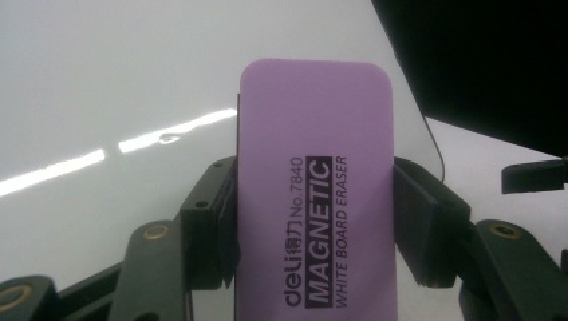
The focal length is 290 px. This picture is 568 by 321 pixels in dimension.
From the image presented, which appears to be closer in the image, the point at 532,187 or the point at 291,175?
the point at 291,175

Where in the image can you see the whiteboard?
(101,86)

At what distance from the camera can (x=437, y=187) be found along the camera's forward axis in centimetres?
7.3

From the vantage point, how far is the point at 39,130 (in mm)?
165

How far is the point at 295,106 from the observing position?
0.087m

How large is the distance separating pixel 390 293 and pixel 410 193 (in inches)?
1.19

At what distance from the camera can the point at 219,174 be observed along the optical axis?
85 millimetres

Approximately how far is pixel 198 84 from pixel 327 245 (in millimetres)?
165

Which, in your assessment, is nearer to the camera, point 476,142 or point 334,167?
point 334,167

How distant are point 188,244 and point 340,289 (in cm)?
4.4

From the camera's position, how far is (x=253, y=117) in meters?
0.087

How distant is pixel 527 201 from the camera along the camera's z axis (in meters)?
0.325

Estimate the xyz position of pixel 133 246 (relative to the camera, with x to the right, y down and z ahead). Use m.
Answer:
(-0.032, 0.018, 0.061)

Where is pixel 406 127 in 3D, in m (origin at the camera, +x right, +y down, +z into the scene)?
(0.122, -0.033, 0.290)

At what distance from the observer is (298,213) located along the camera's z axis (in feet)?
0.274

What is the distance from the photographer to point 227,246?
73 mm

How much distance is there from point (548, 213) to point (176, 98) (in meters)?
0.390

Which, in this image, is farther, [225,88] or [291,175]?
[225,88]

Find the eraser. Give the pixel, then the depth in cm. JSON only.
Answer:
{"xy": [315, 194], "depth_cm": 8.4}
